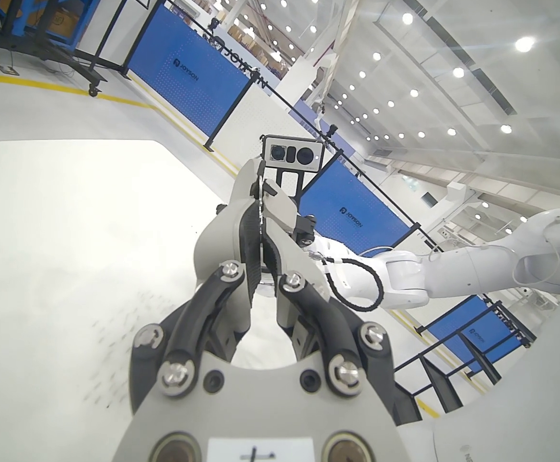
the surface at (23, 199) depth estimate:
26.2 centimeters
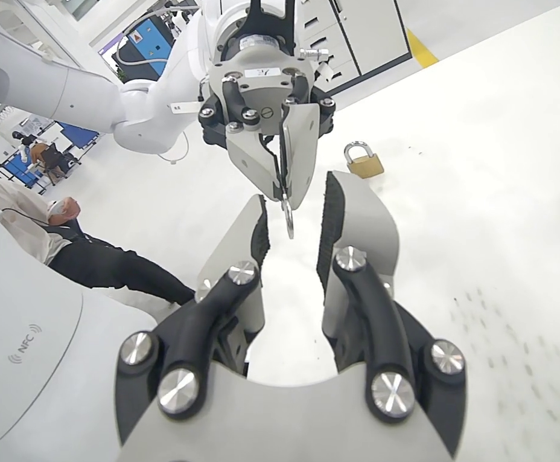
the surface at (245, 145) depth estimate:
15.8 centimeters
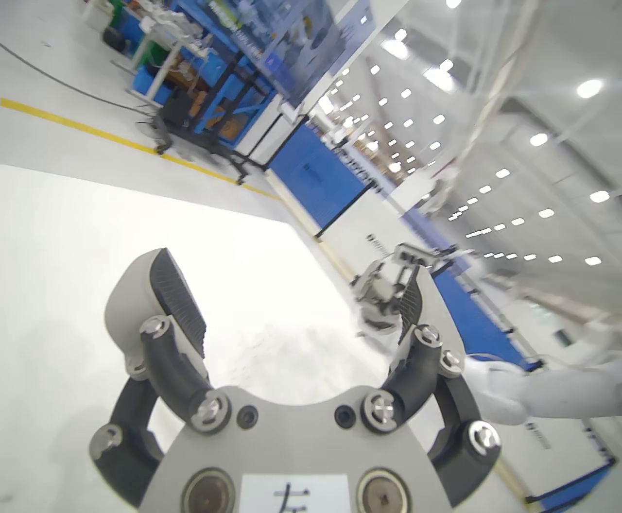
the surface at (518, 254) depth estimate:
520.9 centimeters
